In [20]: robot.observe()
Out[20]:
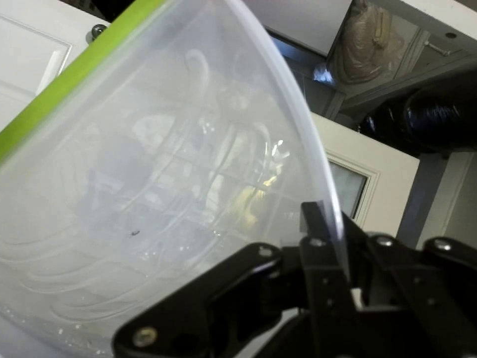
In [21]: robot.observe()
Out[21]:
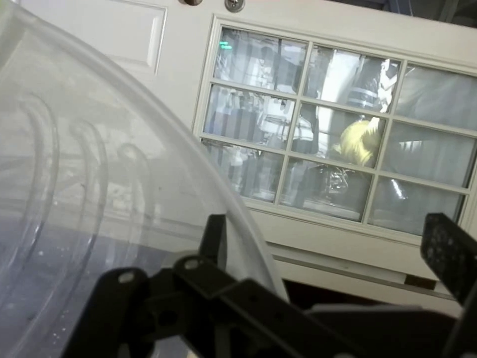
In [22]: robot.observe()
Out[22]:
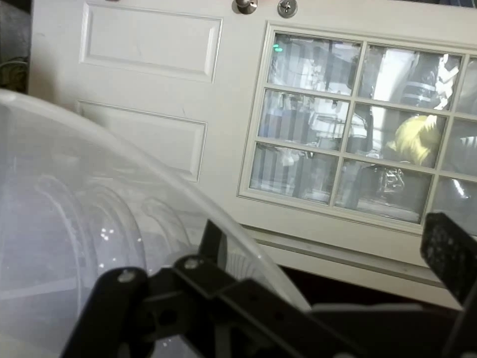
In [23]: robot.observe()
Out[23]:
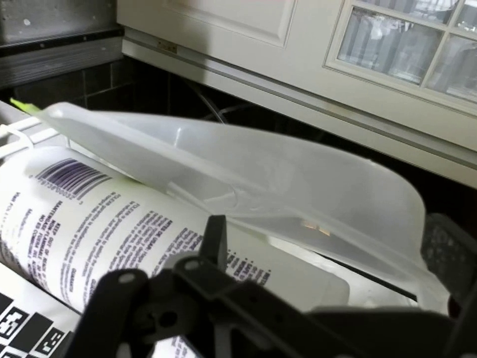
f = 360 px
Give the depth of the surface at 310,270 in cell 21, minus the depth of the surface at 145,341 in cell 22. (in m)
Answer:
1.227 meters
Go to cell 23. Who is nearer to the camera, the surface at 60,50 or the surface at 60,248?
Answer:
The surface at 60,248
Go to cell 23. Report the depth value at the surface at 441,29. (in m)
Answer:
Around 1.093 meters
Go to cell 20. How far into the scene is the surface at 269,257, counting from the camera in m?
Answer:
Around 0.116 meters
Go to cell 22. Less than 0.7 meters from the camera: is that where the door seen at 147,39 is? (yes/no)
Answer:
No
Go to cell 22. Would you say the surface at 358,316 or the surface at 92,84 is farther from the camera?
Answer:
The surface at 92,84
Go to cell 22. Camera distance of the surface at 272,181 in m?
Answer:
Around 1.322 meters
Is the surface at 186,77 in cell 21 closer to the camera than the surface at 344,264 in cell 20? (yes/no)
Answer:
No
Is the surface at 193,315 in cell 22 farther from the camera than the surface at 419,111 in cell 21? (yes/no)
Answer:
No
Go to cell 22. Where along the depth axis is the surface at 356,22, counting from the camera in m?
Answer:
Around 1.159 meters
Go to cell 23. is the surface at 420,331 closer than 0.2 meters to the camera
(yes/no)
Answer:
Yes
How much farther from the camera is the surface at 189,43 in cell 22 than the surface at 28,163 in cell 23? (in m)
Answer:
1.090 meters
